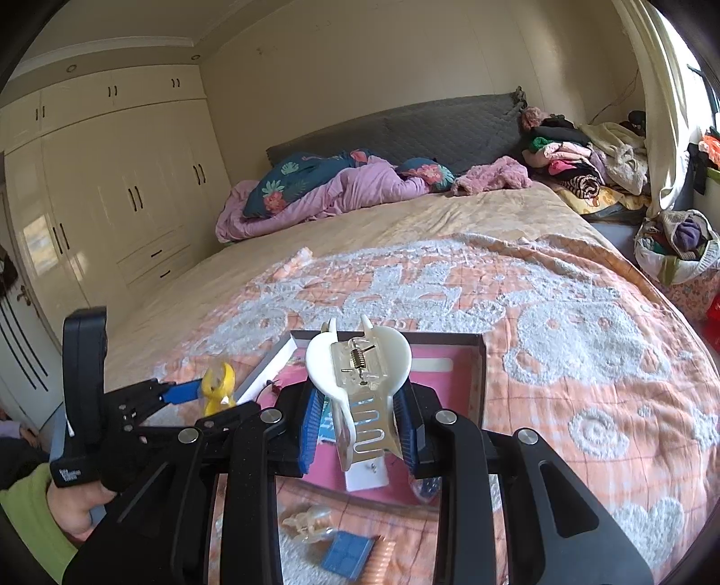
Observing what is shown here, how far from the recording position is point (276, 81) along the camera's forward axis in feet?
6.38

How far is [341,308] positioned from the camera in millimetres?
535

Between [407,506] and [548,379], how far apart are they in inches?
8.68

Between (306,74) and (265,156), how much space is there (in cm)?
91.2

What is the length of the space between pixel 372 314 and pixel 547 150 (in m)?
1.38

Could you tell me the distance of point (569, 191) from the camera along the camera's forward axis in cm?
103.9

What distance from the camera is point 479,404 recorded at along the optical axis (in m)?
0.25

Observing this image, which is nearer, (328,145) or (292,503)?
(292,503)

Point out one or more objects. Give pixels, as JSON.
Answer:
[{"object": "blue card", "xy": [348, 552]}]

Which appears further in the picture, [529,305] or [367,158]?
[367,158]

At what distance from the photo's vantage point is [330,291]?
0.62 m

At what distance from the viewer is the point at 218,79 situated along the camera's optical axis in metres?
2.05

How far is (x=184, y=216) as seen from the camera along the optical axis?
7.117 ft

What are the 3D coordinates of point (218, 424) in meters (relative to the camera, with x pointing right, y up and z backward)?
(-0.045, -0.041, -0.073)

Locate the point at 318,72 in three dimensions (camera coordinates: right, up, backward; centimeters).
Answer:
(-34.3, 194.0, -180.7)

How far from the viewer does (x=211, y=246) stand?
8.114 ft

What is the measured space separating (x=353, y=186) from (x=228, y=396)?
139.0cm

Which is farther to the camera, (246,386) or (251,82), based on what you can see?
(251,82)
